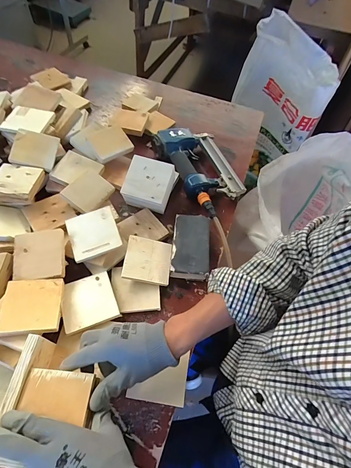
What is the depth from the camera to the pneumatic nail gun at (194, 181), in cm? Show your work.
Opposite edges: (154, 135), (245, 192)
Real size parallel to the image plane: about 26.6 cm
Apparent size = sqrt((245 - 154)^2 + (192 - 135)^2) = 107 px
Focal length: about 270 px
Depth = focal length * real size / apparent size = 270 * 26.6 / 107 = 67.1 cm
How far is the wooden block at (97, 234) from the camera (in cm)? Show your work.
Opposite edges: (69, 241), (116, 226)
Real size parallel to the image plane: about 9.5 cm
Apparent size = sqrt((116 - 69)^2 + (241 - 226)^2) = 49 px
Depth = focal length * real size / apparent size = 270 * 9.5 / 49 = 52.3 cm
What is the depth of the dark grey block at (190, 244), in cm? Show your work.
Opposite edges: (191, 215), (189, 280)
Real size parallel to the image plane: about 13.6 cm
Apparent size = sqrt((191 - 189)^2 + (280 - 215)^2) = 65 px
Depth = focal length * real size / apparent size = 270 * 13.6 / 65 = 56.5 cm
